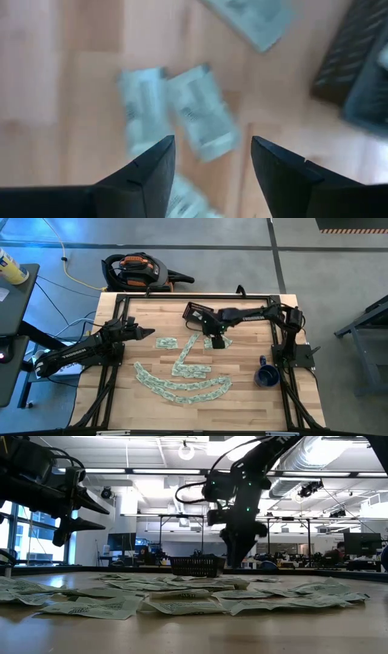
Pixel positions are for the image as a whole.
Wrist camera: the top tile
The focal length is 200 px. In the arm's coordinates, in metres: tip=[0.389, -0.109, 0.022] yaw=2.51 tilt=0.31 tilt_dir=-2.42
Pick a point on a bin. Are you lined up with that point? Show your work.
Bin: pixel (354, 54)
Where the gripper would land: (209, 133)
Error right in the picture ~ 0.068 m
Error up in the picture ~ 0.047 m
Picture right, in the arm's axes = (cos(yaw), sin(yaw)) = (cos(2.51), sin(2.51)) = (-0.807, 0.590)
Picture up, in the arm's axes = (-sin(yaw), cos(yaw)) = (-0.590, -0.807)
Move = error right * picture right + error up * picture up = 0.068 * (-0.807, 0.590) + 0.047 * (-0.590, -0.807) = (-0.083, 0.002) m
Goal = tip + move = (0.389, -0.109) + (-0.083, 0.002) = (0.306, -0.107) m
Distance to move = sqrt((-0.083)**2 + 0.002**2) = 0.083 m
Lined up (within 0.02 m)? 0.083 >= 0.02, so no
